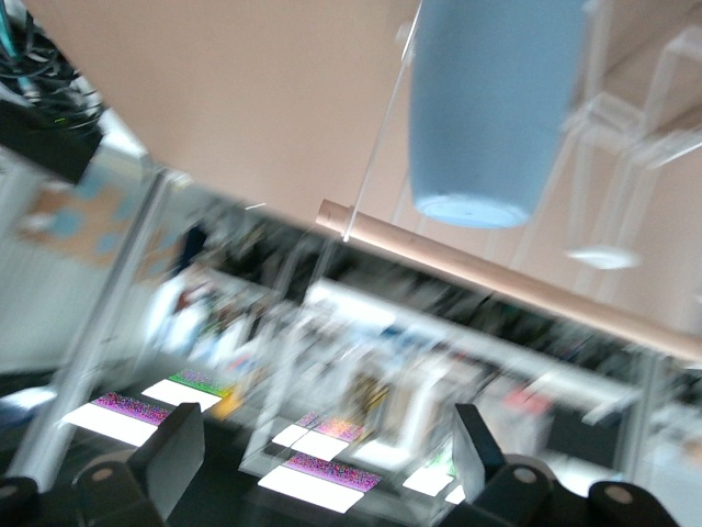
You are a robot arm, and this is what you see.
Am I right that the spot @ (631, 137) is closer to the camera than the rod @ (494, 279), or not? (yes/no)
no
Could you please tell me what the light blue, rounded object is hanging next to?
A long tan rod
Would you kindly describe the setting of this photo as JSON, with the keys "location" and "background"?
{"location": "indoors", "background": "blurry and cluttered"}
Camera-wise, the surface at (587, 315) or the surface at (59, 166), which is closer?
surface at (587, 315)
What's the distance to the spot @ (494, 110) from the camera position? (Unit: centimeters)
16.7
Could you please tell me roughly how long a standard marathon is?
About 42.2 kilometres
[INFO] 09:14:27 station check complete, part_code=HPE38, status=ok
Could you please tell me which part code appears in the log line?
The part code in the log line is HPE38.
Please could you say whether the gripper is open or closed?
The gripper is open, with a wide gap between its two black fingers.
